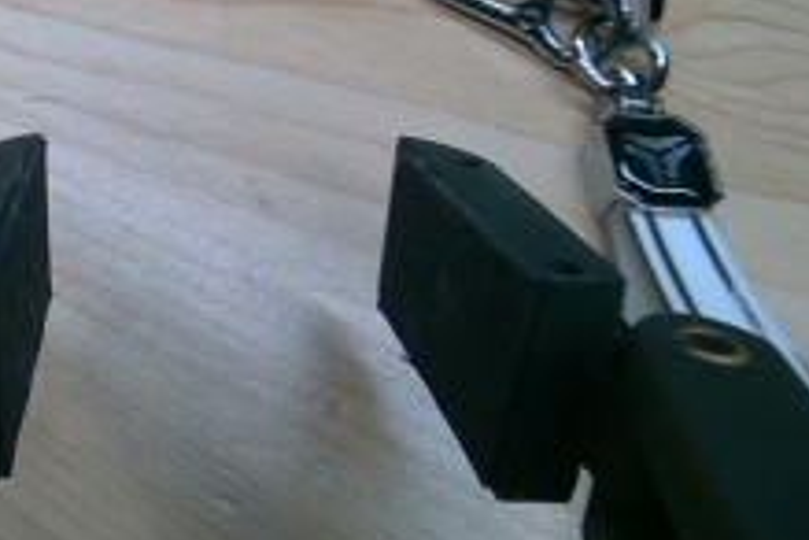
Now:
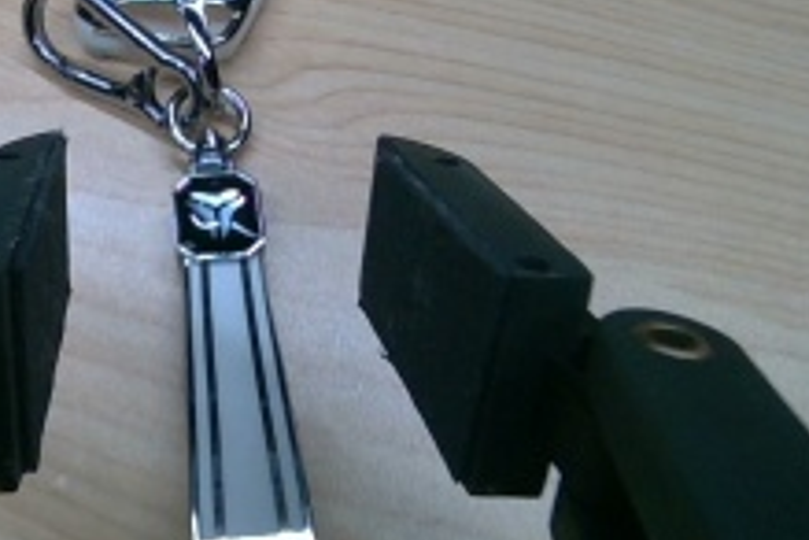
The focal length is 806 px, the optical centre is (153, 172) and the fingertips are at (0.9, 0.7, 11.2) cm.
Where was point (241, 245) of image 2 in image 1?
[695, 199]
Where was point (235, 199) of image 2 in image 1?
[679, 146]
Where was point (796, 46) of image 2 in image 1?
out of view
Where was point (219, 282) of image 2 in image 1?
[674, 238]
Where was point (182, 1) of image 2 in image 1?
out of view
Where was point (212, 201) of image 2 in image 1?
[651, 146]
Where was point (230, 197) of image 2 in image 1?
[672, 145]
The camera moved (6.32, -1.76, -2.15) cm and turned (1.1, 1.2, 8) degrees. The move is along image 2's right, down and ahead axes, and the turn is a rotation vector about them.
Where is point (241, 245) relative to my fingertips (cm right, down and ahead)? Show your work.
Same point in image 1: (695, 199)
Lens distortion: small
With the camera's turn undone = (695, 199) rotated by (-1.1, -1.2, -8) degrees = (670, 140)
Shift in x = 670 - 241 = 429 px
Pixels from centre = 670 - 153 = 517 px
Depth = (focal length · move right - pixels from centre · move ahead) / shift = (806 · 6.32 - 517 · (-2.15)) / 429 = (5093.92 - (-1111.55)) / 429 = 6205.47 / 429 = 14.5 cm
Right of the camera = (x - centre x) · depth / focal length = (241 - 153) · 14.5 / 806 = 1.6 cm
Down from the camera = (y - centre y) · depth / focal length = (245 - 172) · 14.5 / 806 = 1.3 cm
From the fingertips = (right, down, depth) - fingertips = (1.6, 1.3, 14.5) - (0.9, 0.7, 11.2) = (0.7, 0.6, 3.3) cm
Between the fingers? no
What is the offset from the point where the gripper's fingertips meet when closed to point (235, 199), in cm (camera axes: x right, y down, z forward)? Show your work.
Same point in image 1: (679, 146)
Lens distortion: small
With the camera's turn undone = (679, 146) rotated by (-1.1, -1.2, -8) degrees = (647, 91)
Shift in x = 647 - 235 = 412 px
Pixels from centre = 647 - 153 = 494 px
Depth = (focal length · move right - pixels from centre · move ahead) / shift = (806 · 6.32 - 494 · (-2.15)) / 412 = (5093.92 - (-1062.1)) / 412 = 6156.02 / 412 = 14.9 cm
Right of the camera = (x - centre x) · depth / focal length = (235 - 153) · 14.9 / 806 = 1.5 cm
Down from the camera = (y - centre y) · depth / focal length = (199 - 172) · 14.9 / 806 = 0.5 cm
From the fingertips = (right, down, depth) - fingertips = (1.5, 0.5, 14.9) - (0.9, 0.7, 11.2) = (0.6, -0.2, 3.7) cm
Between the fingers? no
